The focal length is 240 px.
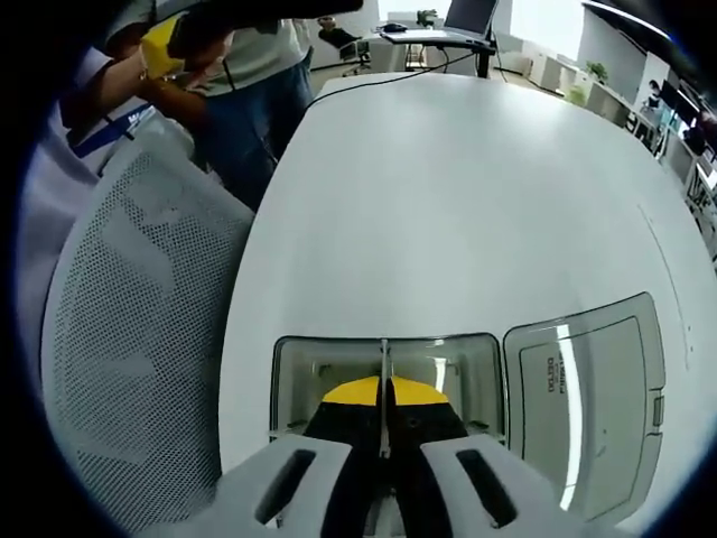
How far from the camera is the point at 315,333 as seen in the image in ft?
0.524

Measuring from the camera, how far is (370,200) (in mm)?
215

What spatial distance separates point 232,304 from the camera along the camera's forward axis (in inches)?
6.99

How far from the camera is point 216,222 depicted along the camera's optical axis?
0.193 metres

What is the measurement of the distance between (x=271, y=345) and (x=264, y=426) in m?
0.063

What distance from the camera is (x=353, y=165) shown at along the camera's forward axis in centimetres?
24.4

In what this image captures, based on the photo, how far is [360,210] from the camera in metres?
0.210

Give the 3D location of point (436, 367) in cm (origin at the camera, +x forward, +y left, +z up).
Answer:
(13.4, -3.8, -5.8)

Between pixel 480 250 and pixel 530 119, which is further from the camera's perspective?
pixel 530 119

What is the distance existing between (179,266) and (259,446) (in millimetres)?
165

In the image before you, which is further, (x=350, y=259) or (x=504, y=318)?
(x=350, y=259)

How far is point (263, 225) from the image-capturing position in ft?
0.706

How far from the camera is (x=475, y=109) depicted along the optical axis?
30.9 cm

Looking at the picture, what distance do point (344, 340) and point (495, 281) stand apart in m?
0.120

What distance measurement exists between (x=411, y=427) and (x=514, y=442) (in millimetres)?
73

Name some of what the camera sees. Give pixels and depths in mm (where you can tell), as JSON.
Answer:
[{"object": "divider", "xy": [384, 376]}, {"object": "mesh-backed chair", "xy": [134, 348]}, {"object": "white table", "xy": [471, 179], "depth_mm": 220}, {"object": "dual guide fixture", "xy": [294, 381], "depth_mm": 138}, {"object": "flat clear lid", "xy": [583, 392]}]

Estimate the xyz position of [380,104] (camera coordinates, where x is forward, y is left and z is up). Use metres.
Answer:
(0.325, -0.008, 0.283)

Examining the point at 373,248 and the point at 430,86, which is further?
the point at 430,86
